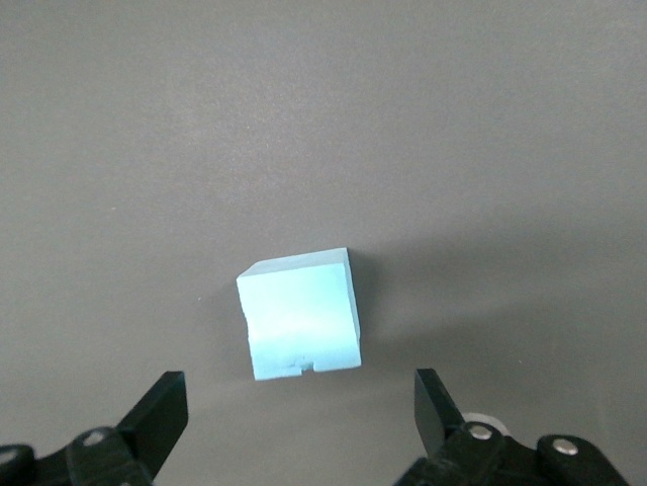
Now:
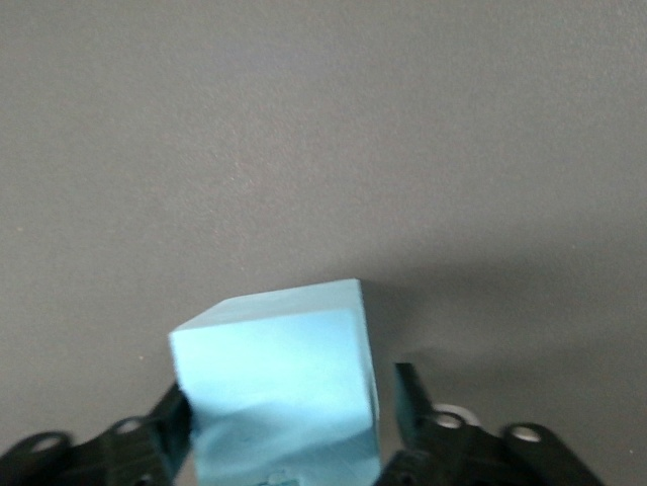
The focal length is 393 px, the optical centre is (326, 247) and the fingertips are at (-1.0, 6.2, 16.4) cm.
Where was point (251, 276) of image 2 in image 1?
[277, 245]
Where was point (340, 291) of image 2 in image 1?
[336, 254]
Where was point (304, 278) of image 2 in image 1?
[313, 247]
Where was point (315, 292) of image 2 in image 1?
[320, 255]
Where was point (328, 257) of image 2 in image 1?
[329, 233]
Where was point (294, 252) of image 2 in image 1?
[307, 229]
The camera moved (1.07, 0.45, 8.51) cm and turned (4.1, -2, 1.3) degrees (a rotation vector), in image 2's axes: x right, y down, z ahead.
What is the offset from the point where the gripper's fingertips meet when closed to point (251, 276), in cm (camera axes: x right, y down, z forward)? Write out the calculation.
In image 1: (277, 245)
Lens distortion: small
Corrected for the turn = (277, 245) rotated by (-4.1, 2, -1.3) degrees = (291, 274)
Parallax in x = 291 - 251 = 40 px
Pixels from centre = 291 - 326 = -35 px
Depth = (focal length * move right - pixels from centre * move ahead) / parallax = (393 * 1.07 - (-35) * 8.51) / 40 = (420.51 - (-297.85)) / 40 = 718.36 / 40 = 18.0 cm
Right of the camera = (x - centre x) * depth / focal length = (251 - 326) * 18.0 / 393 = -3.4 cm
Down from the camera = (y - centre y) * depth / focal length = (276 - 247) * 18.0 / 393 = 1.3 cm
Offset = (right, down, depth) - fingertips = (-3.4, 1.3, 18.0) - (-1.0, 6.2, 16.4) = (-2.4, -4.9, 1.6) cm
Would closing now pinch that exact spot? no
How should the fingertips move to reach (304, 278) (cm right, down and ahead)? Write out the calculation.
In image 1: (313, 247)
Lens distortion: small
Corrected for the turn = (313, 247) rotated by (-4.1, 2, -1.3) degrees = (327, 275)
Parallax in x = 327 - 304 = 23 px
Pixels from centre = 327 - 326 = 1 px
Depth = (focal length * move right - pixels from centre * move ahead) / parallax = (393 * 1.07 - 1 * 8.51) / 23 = (420.51 - 8.51) / 23 = 412 / 23 = 17.9 cm
Right of the camera = (x - centre x) * depth / focal length = (304 - 326) * 17.9 / 393 = -1.0 cm
Down from the camera = (y - centre y) * depth / focal length = (278 - 247) * 17.9 / 393 = 1.4 cm
Offset = (right, down, depth) - fingertips = (-1.0, 1.4, 17.9) - (-1.0, 6.2, 16.4) = (0.0, -4.8, 1.5) cm
Would closing now pinch that exact spot? no
